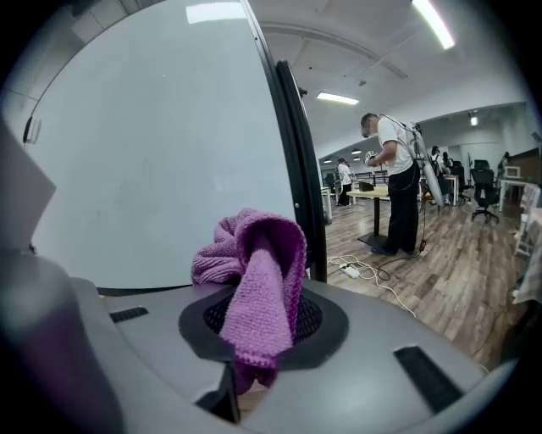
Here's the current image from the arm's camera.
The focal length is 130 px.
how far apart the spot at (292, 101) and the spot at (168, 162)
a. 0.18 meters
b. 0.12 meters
a.
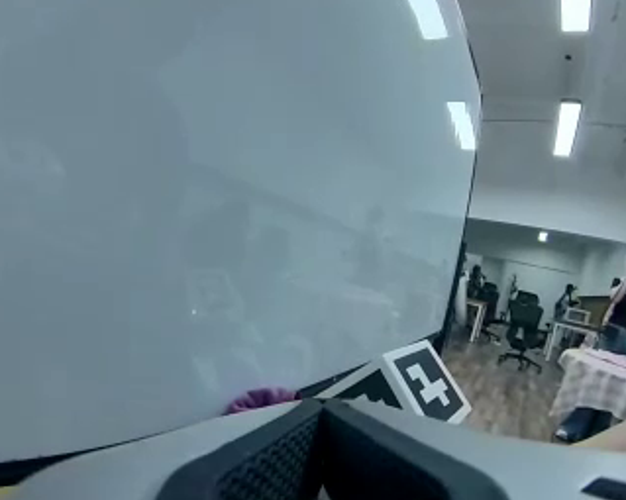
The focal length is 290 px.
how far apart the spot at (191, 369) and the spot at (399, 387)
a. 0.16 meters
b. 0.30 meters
a.
